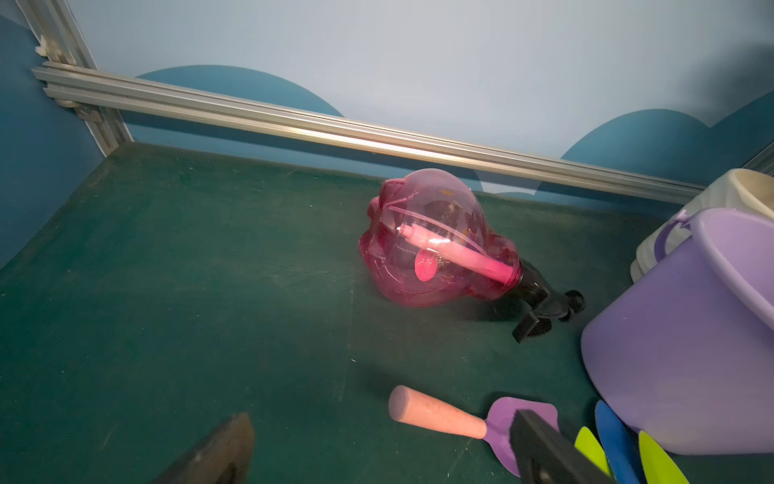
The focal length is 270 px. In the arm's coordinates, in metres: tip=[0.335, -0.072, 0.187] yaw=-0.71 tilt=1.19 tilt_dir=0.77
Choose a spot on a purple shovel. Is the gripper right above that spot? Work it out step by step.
Purple shovel: at (415, 409)
Spot straight below the gripper: (337, 471)
Offset right in the picture: about 0.049 m
Offset up in the picture: about 0.032 m
Picture right, in the arm's axes = (cos(yaw), sin(yaw)) = (cos(-0.71), sin(-0.71)) = (0.758, -0.652)
Picture up, in the arm's axes = (-sin(yaw), cos(yaw)) = (0.652, 0.758)
Move = offset right * picture right + offset up * picture up = 0.049 * (0.758, -0.652) + 0.032 * (0.652, 0.758) = (0.058, -0.008) m
Target = tip + move = (0.335, -0.072) + (0.058, -0.008) = (0.393, -0.080) m
Distance to move = sqrt(0.058^2 + (-0.008)^2) = 0.059 m
Lined up (within 0.02 m)? 0.059 >= 0.02, so no
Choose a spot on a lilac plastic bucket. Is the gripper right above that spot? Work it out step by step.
Lilac plastic bucket: at (678, 347)
Spot straight below the gripper: (337, 471)
Offset right in the picture: about 0.280 m
Offset up in the picture: about 0.077 m
Picture right, in the arm's axes = (cos(yaw), sin(yaw)) = (cos(-0.71), sin(-0.71)) = (0.758, -0.652)
Picture up, in the arm's axes = (-sin(yaw), cos(yaw)) = (0.652, 0.758)
Move = offset right * picture right + offset up * picture up = 0.280 * (0.758, -0.652) + 0.077 * (0.652, 0.758) = (0.262, -0.124) m
Target = tip + move = (0.335, -0.072) + (0.262, -0.124) = (0.597, -0.196) m
Distance to move = sqrt(0.262^2 + (-0.124)^2) = 0.290 m
Lined up (within 0.02 m)? 0.290 >= 0.02, so no
